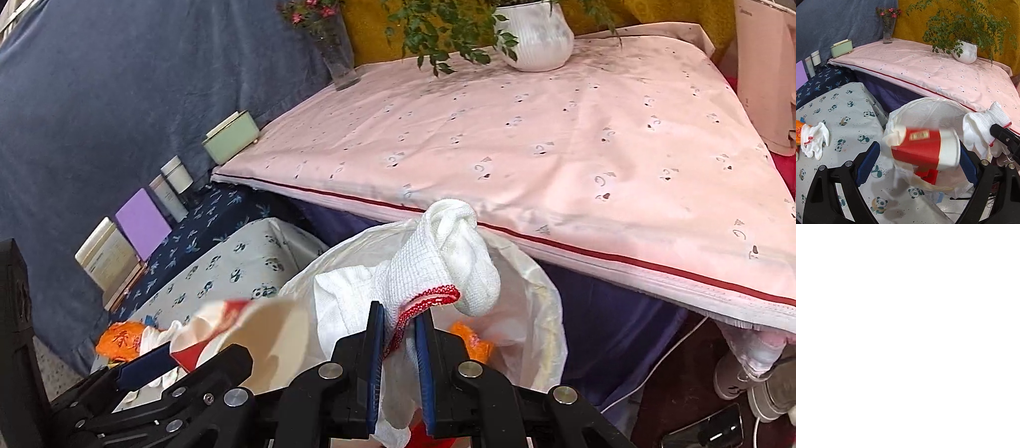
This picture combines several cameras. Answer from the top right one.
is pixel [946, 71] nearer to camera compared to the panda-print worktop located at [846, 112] No
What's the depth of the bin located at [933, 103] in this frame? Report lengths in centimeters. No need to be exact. 31
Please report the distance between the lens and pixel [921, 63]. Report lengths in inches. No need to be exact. 18
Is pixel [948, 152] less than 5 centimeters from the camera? No
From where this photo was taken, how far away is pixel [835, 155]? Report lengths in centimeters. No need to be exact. 19
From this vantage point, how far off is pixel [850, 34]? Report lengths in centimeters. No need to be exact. 70
